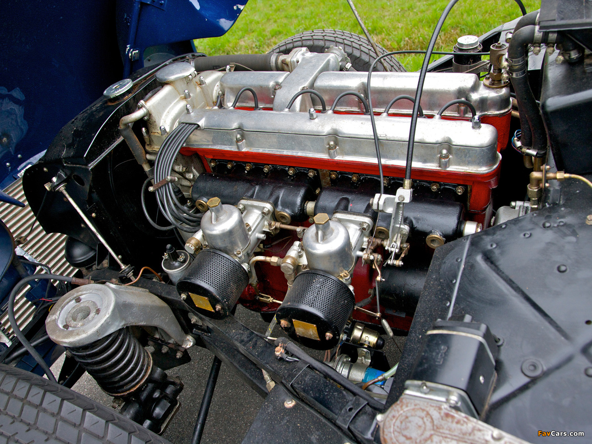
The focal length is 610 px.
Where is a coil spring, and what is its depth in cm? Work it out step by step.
Pixel: (115, 361)
Edges: (69, 349), (150, 371)
Apparent span = sqrt((150 - 69)^2 + (371 - 349)^2) = 84 px
Physical span: about 14.7 cm
Depth = focal length * physical span / apparent span = 610 * 14.7 / 84 = 106.8 cm
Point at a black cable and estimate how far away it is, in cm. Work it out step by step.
Pixel: (16, 327)
Edges: (29, 276), (51, 380)
Apparent span = sqrt((51 - 29)^2 + (380 - 276)^2) = 106 px
Physical span: about 19.0 cm
Depth = focal length * physical span / apparent span = 610 * 19.0 / 106 = 109.3 cm
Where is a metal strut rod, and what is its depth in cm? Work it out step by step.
Pixel: (88, 222)
Edges: (51, 183), (130, 273)
Apparent span = sqrt((130 - 51)^2 + (273 - 183)^2) = 120 px
Physical span: about 23.5 cm
Depth = focal length * physical span / apparent span = 610 * 23.5 / 120 = 119.5 cm
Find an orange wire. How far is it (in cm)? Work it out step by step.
Pixel: (141, 275)
Edges: (124, 284), (157, 273)
Apparent span = sqrt((157 - 124)^2 + (284 - 273)^2) = 35 px
Physical span: about 7.1 cm
Depth = focal length * physical span / apparent span = 610 * 7.1 / 35 = 123.7 cm
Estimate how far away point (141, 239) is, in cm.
131.1
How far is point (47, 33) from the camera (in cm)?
137.8
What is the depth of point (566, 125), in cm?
89.6
